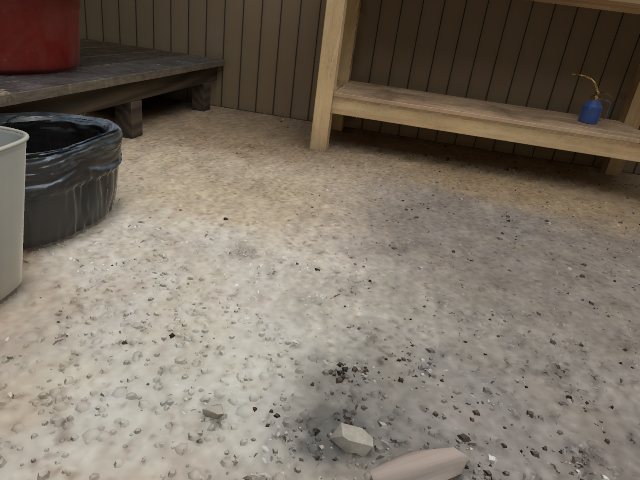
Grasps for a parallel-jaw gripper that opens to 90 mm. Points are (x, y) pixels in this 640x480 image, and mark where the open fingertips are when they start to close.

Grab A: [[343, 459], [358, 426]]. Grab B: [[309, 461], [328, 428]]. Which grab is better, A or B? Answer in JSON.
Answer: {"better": "A", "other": "misses"}

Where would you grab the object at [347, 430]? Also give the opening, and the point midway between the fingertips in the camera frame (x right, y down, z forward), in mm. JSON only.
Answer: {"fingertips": [[338, 462], [359, 422]], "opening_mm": 80, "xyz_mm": [40, 274, 668]}

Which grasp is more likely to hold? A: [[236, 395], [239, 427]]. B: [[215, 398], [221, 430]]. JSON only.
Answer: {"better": "B", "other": "misses"}

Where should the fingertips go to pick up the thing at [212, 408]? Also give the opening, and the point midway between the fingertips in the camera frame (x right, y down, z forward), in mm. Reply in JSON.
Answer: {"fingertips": [[208, 405], [226, 424]], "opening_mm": 44, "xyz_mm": [-144, 243, 685]}

